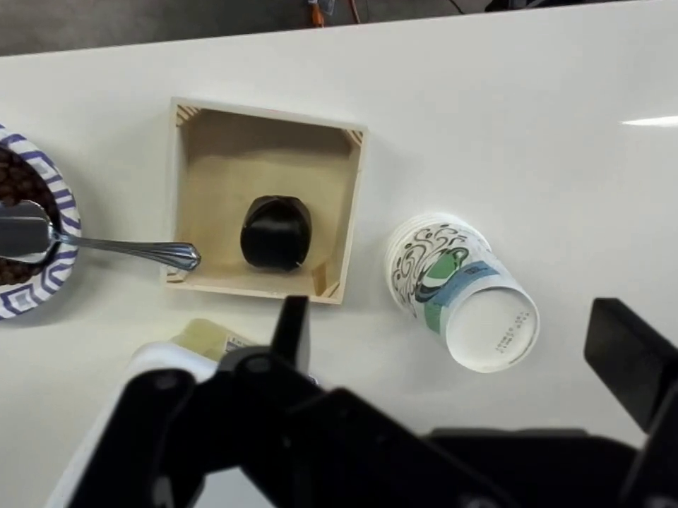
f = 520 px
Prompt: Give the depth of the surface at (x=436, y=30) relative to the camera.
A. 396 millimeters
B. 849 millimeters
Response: A. 396 millimeters

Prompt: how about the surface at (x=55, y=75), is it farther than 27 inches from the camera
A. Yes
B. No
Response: B. No

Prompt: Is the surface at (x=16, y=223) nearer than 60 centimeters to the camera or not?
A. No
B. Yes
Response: B. Yes

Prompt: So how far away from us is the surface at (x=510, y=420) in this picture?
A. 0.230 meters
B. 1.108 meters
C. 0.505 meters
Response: C. 0.505 meters

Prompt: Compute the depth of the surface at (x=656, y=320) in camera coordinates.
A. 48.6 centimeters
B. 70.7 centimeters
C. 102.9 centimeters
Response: A. 48.6 centimeters

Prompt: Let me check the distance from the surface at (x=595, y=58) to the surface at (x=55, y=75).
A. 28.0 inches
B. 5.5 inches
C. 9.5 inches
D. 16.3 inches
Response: D. 16.3 inches

